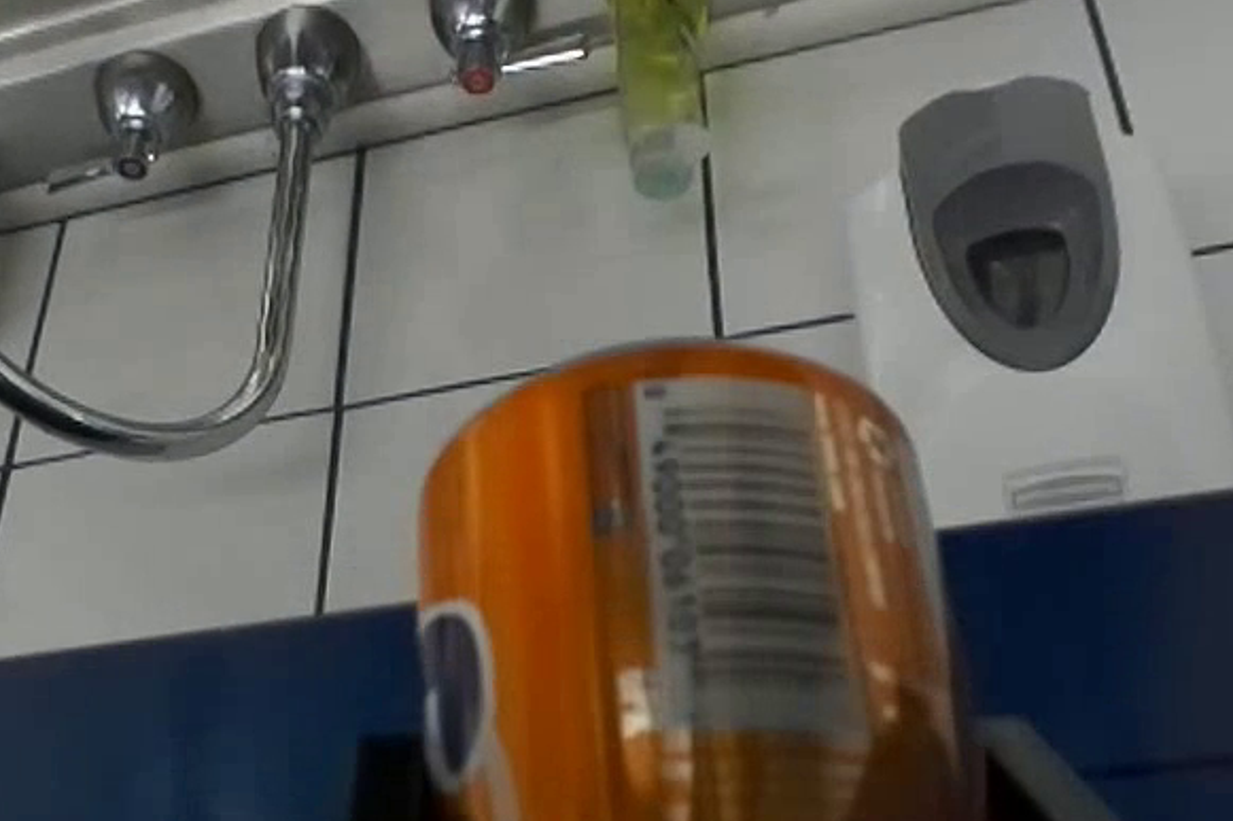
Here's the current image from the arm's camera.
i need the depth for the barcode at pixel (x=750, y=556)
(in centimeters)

14.4 cm

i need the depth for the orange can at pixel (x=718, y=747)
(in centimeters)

13.6 cm

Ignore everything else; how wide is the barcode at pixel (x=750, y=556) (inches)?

0.7 in

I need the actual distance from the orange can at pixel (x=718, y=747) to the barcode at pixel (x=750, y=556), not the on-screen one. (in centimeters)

2.0 cm

